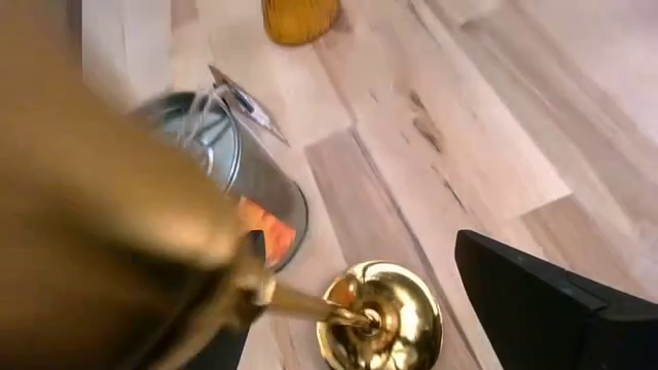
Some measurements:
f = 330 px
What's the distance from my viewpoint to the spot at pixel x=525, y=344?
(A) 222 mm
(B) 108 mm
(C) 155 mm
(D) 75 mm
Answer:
D
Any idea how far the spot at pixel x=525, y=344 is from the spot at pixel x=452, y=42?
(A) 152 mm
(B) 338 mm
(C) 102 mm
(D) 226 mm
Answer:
D
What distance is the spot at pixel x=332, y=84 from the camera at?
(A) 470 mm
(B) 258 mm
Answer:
B
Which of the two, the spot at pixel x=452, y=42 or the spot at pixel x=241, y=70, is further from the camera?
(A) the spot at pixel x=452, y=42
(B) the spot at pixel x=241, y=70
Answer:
B
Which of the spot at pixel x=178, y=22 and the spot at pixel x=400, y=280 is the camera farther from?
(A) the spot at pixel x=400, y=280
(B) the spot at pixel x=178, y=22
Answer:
B
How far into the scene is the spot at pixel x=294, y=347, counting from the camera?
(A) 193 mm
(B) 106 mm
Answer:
A
